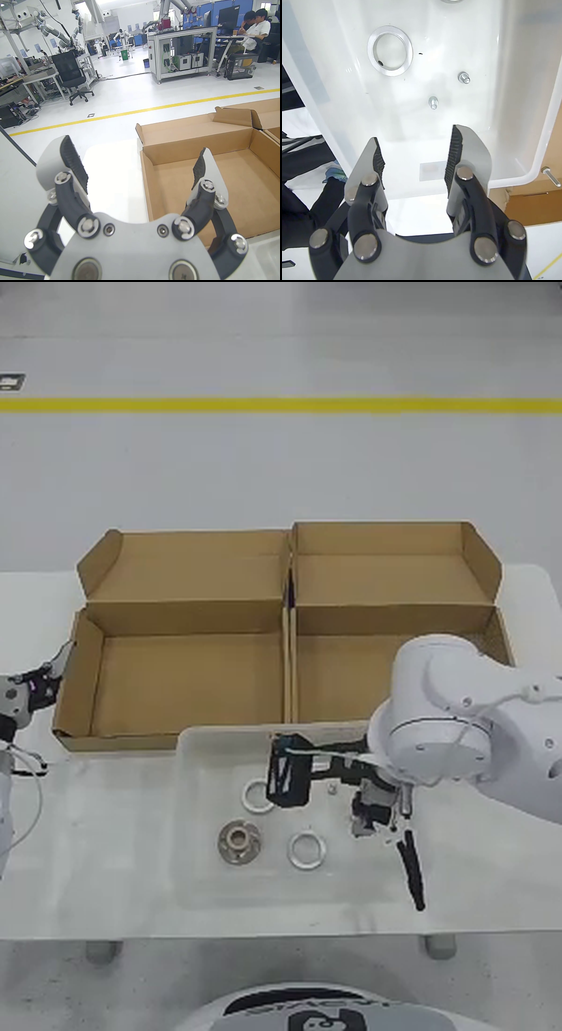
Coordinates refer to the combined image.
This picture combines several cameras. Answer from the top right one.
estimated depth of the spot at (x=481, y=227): 6.3 centimeters
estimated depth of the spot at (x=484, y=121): 23.0 centimeters
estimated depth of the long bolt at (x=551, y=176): 26.7 centimeters
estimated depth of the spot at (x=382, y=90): 20.8 centimeters
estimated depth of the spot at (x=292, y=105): 58.0 centimeters
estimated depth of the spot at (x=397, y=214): 37.8 centimeters
